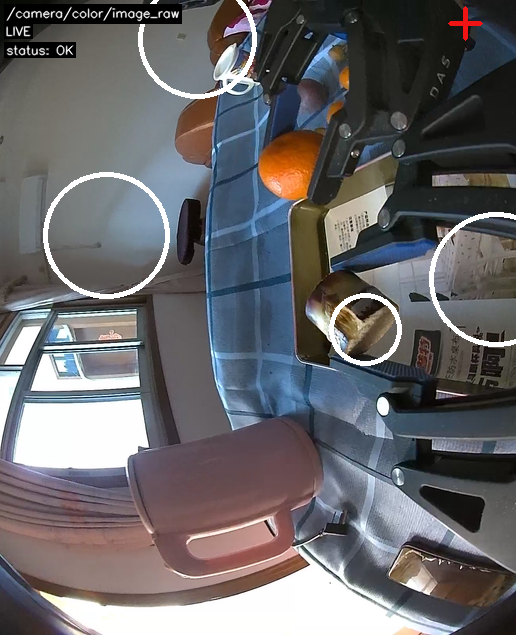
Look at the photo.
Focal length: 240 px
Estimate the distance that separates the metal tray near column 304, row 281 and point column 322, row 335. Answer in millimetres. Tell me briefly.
roughly 57 millimetres

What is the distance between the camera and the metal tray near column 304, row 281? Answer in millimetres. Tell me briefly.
Maybe 228 millimetres.

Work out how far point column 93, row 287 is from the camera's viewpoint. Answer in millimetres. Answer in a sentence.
It's 1842 millimetres away.

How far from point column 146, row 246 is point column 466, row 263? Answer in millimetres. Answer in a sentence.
My estimate is 2658 millimetres.

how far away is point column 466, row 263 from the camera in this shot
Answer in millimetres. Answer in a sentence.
The depth is 121 millimetres.

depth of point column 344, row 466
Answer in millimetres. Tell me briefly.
Maybe 220 millimetres.

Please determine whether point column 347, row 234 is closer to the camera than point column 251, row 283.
yes

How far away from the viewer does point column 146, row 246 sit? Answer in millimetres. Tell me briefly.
About 2233 millimetres.

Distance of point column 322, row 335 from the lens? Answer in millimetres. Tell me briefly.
About 237 millimetres from the camera.

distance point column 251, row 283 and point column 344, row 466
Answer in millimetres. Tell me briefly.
Close to 274 millimetres.

